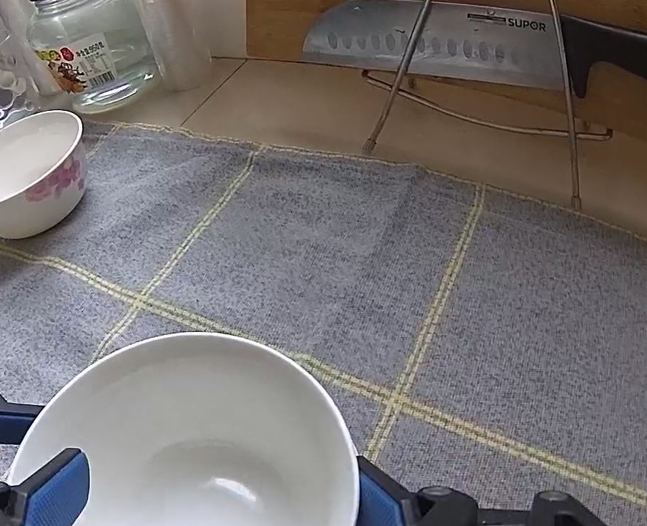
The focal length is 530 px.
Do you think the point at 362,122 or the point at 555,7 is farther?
the point at 362,122

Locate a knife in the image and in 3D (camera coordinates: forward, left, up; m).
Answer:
[482, 40], at (0.289, -0.099, 0.132)

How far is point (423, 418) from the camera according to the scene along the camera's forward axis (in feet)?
0.753

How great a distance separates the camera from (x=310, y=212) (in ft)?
1.065

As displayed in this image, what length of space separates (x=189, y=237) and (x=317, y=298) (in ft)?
0.320

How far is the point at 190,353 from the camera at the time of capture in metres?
0.153

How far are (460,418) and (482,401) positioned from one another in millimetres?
14

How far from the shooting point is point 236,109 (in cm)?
42.3

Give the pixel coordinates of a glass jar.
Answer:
(89, 38)

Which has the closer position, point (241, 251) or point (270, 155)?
point (241, 251)

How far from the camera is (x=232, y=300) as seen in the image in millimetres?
285

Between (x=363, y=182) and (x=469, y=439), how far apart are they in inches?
7.01

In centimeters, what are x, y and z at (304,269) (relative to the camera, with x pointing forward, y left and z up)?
(29.3, 1.1, -0.4)

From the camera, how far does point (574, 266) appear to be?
0.924 ft

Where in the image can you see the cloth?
(376,247)

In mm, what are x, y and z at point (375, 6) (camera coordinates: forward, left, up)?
(306, -39, 160)

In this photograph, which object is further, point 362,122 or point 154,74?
point 154,74

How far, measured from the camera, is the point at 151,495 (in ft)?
0.482

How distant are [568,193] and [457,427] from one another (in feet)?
0.599

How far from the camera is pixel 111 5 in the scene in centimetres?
40.5
